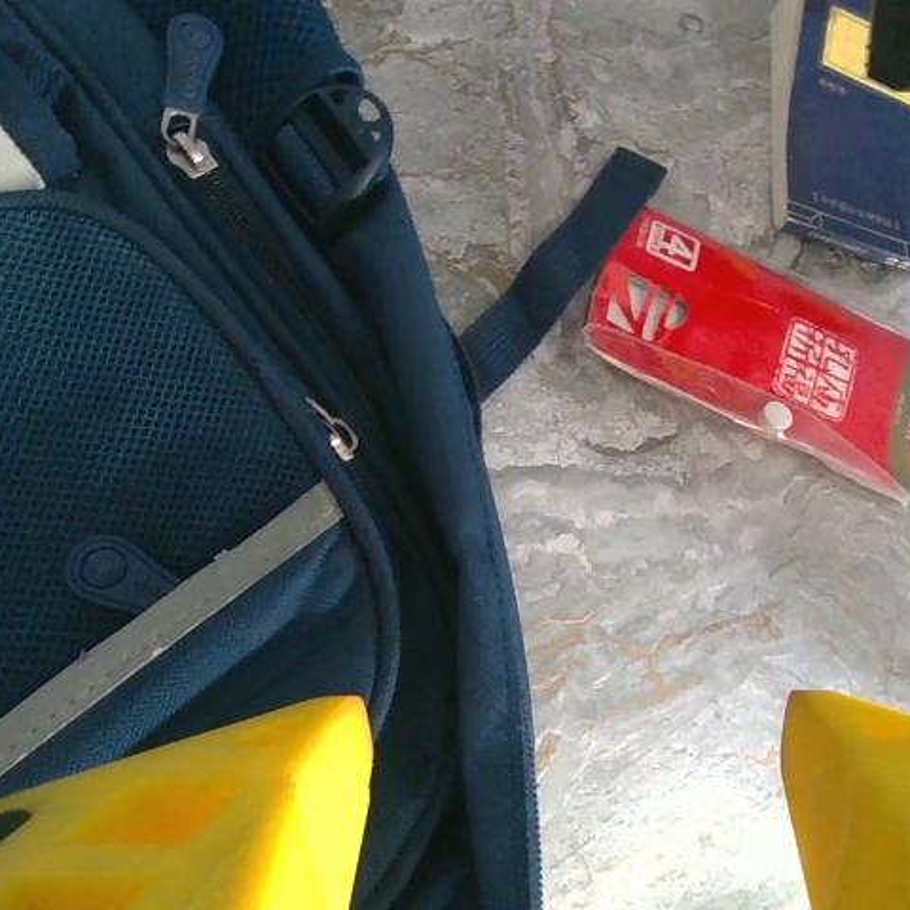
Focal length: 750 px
**Moving sideways at a steady speed, the red packet at pixel (687, 313) would exit the picture quickest by heading which way, right or left?**
right

**Nudging the red packet at pixel (687, 313) so it sits further from the image's vertical centre line means moving it which way, left or right?**
right

